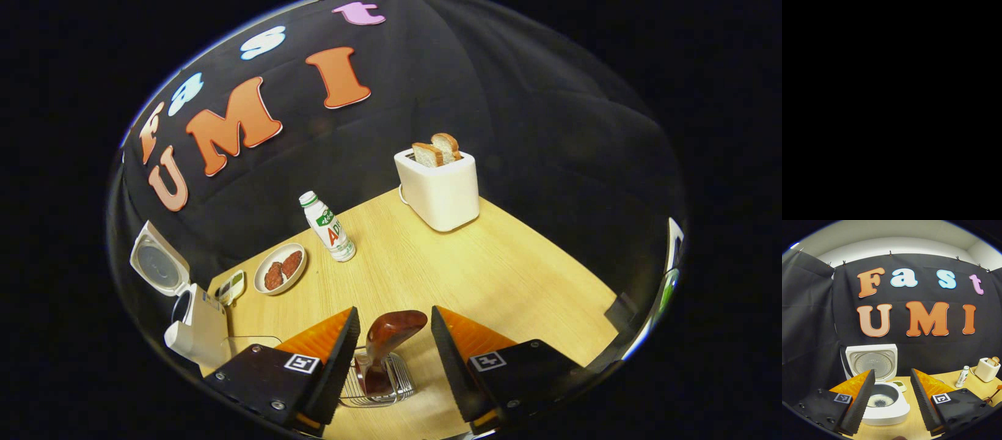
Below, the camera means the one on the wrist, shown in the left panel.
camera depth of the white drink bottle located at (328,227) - 38.0 cm
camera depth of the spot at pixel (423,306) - 28.6 cm
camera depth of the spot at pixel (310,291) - 38.7 cm
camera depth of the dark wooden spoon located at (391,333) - 8.7 cm
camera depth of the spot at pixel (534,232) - 32.4 cm
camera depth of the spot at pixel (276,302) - 38.1 cm
